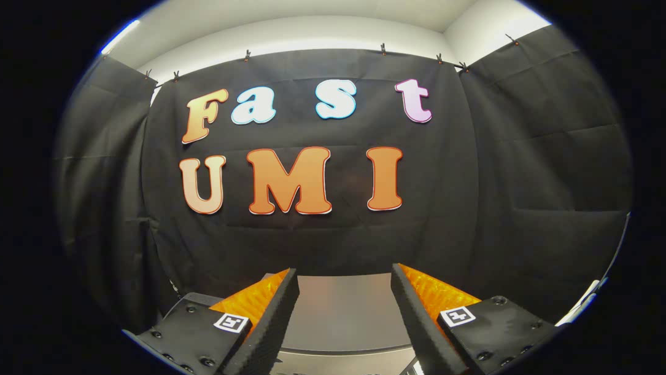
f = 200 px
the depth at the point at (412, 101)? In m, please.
Around 0.920 m.
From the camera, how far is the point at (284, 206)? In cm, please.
Around 88.4 cm.
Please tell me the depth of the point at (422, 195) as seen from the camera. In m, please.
Around 0.903 m.
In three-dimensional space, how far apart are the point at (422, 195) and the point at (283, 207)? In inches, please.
Around 25.9 in.
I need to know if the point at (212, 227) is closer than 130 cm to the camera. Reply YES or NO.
YES.
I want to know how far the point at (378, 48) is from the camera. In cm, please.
Around 97.8 cm.
